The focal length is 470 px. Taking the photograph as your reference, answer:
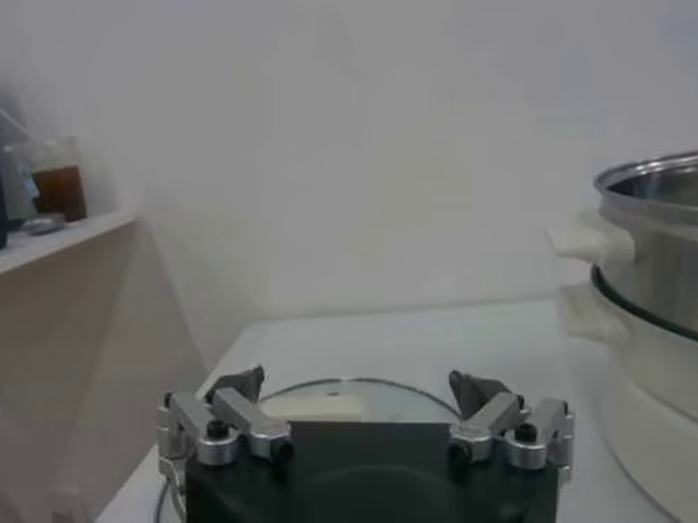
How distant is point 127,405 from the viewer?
2.850 ft

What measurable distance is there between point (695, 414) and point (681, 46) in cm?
49.3

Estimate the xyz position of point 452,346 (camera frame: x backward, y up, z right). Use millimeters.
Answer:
(-588, -106, 130)

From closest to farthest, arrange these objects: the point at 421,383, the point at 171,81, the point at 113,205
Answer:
the point at 421,383, the point at 171,81, the point at 113,205

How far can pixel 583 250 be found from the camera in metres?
0.31

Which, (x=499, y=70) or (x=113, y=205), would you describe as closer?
(x=499, y=70)

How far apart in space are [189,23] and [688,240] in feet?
2.19

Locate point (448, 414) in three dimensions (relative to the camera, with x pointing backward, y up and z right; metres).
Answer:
(-0.465, -0.152, 0.099)

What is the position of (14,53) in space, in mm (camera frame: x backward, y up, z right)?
(-718, 326, -525)

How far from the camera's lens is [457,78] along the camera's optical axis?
0.63 m

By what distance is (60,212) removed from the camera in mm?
701

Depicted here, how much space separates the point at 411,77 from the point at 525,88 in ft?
0.49

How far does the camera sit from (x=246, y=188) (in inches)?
28.13

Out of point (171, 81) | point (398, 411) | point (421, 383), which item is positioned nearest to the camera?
point (398, 411)

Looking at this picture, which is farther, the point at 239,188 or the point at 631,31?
the point at 239,188

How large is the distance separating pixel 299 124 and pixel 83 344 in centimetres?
57.1

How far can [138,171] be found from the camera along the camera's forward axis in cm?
73.6

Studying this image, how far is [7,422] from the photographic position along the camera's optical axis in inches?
36.87

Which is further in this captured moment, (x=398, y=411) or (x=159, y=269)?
(x=159, y=269)

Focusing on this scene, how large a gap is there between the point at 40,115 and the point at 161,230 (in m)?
0.27

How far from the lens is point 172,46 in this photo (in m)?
0.67

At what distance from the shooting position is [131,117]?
713 mm

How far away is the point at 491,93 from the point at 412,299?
0.31m
